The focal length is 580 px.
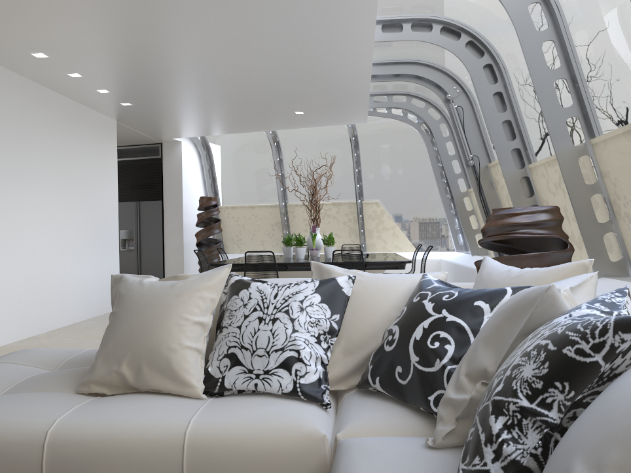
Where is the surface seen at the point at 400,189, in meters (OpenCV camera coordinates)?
(1.60, -0.88, 10.86)

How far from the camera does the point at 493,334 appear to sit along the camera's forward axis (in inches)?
61.2

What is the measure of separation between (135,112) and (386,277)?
688 cm

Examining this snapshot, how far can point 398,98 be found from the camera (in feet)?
30.5

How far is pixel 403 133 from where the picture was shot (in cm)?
1049

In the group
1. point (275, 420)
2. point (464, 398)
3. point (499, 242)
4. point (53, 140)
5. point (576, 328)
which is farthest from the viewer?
point (53, 140)

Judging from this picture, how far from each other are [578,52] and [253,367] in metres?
3.38

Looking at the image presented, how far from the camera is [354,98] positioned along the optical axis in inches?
305

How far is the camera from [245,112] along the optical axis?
849 cm

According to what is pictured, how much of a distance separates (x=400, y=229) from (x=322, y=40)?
6.05m

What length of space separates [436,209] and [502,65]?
17.0 feet

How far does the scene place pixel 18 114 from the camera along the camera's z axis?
6352 millimetres

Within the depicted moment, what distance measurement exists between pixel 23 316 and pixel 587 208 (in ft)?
18.7

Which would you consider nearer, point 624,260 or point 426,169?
point 624,260

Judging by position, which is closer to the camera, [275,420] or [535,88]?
[275,420]

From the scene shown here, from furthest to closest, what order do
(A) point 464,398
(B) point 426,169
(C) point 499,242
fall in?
(B) point 426,169 > (C) point 499,242 > (A) point 464,398

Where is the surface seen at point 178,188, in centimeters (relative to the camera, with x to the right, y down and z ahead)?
(-259, -90, 1098)

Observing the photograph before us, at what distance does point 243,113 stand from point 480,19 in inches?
161

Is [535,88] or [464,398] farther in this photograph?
[535,88]

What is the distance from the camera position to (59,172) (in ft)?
23.6

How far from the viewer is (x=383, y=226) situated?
36.4ft

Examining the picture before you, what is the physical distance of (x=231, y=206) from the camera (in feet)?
39.1

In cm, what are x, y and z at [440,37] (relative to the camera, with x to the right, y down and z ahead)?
(125, -200, 583)
